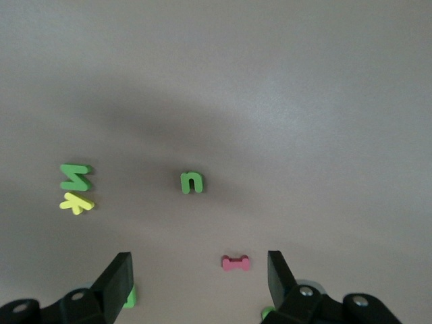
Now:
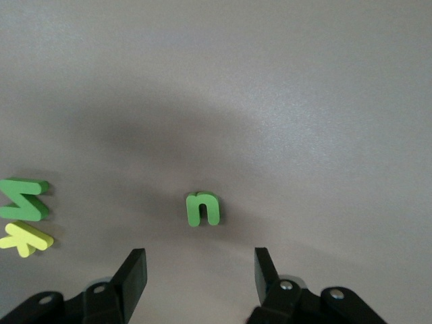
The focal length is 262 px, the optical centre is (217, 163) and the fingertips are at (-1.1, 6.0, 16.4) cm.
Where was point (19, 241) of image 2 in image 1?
[73, 204]
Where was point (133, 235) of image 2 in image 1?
[147, 200]
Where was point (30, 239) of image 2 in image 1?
[80, 203]
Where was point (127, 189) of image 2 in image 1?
[142, 169]
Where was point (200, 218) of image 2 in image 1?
[190, 188]
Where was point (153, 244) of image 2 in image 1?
[160, 205]
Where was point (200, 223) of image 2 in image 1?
[189, 191]
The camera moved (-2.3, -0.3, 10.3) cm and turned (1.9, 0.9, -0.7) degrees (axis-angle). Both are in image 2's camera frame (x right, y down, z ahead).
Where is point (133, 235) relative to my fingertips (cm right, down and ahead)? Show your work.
Same point in image 1: (147, 200)
Lens distortion: small
Without the rotation = (147, 200) rotated by (-1.9, -0.9, 0.7) degrees = (142, 208)
Shift in y = 208 - 235 = -27 px
Pixels from centre = 208 - 163 = 45 px
Depth = (focal length · move down - pixels from centre · move ahead) / shift = (262 · (-0.3) - 45 · 10.3) / (-27) = (-78.6 - 463.5) / (-27) = -542.1 / (-27) = 20.1 cm
Right of the camera = (x - centre x) · depth / focal length = (133 - 217) · 20.1 / 262 = -6.4 cm
Down from the camera = (y - centre y) · depth / focal length = (235 - 163) · 20.1 / 262 = 5.5 cm
From the fingertips = (right, down, depth) - fingertips = (-6.4, 5.5, 20.1) - (-1.1, 6.0, 16.4) = (-5.3, -0.5, 3.7) cm
Between the fingers? no
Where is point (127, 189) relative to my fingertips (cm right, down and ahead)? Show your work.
Same point in image 1: (142, 169)
Lens distortion: small
Without the rotation = (142, 169) rotated by (-1.9, -0.9, 0.7) degrees = (137, 177)
Shift in y = 177 - 189 = -12 px
Pixels from centre = 177 - 163 = 14 px
Depth = (focal length · move down - pixels from centre · move ahead) / shift = (262 · (-0.3) - 14 · 10.3) / (-12) = (-78.6 - 144.2) / (-12) = -222.8 / (-12) = 18.6 cm
Right of the camera = (x - centre x) · depth / focal length = (127 - 217) · 18.6 / 262 = -6.4 cm
Down from the camera = (y - centre y) · depth / focal length = (189 - 163) · 18.6 / 262 = 1.8 cm
From the fingertips = (right, down, depth) - fingertips = (-6.4, 1.8, 18.6) - (-1.1, 6.0, 16.4) = (-5.3, -4.2, 2.2) cm
Between the fingers? no
